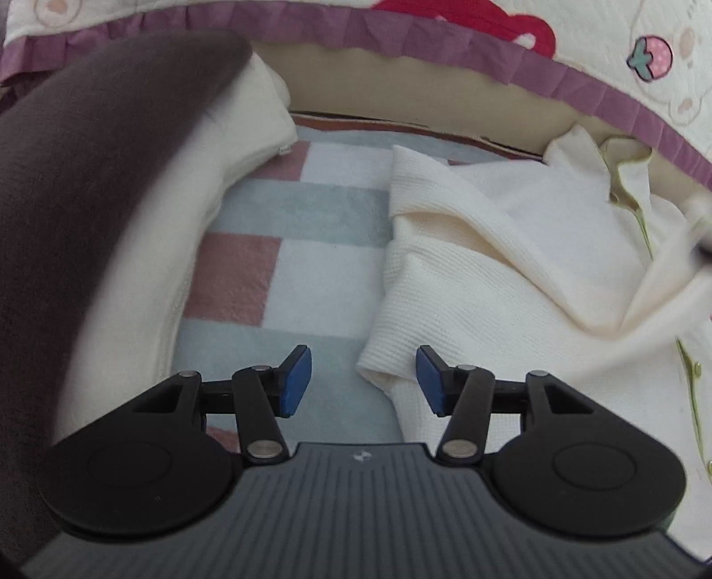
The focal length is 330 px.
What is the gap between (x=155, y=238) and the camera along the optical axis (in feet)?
0.457

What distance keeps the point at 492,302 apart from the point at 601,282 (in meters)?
0.122

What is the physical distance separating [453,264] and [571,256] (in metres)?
0.123

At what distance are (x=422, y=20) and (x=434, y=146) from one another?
0.439 ft

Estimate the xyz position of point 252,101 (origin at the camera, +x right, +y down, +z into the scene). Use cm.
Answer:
(-8.5, -14.0, 23.0)

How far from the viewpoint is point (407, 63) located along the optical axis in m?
0.282

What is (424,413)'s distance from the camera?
0.151m

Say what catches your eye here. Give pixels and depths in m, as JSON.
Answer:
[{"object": "ribbed hem", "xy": [383, 361], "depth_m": 0.163}, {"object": "checked blanket", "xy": [321, 276], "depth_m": 0.212}]

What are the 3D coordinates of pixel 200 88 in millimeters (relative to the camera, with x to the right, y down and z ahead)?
(-99, -117, 165)

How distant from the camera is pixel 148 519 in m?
0.036

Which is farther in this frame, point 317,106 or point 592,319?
point 317,106

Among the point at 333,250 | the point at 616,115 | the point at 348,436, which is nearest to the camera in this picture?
the point at 348,436

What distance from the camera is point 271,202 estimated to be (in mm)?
248

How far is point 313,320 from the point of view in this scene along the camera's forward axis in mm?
193

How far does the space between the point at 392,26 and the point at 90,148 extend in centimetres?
27.9

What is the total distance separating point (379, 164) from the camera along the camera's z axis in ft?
0.958

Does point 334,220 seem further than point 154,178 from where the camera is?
Yes

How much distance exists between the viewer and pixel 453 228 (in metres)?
0.208
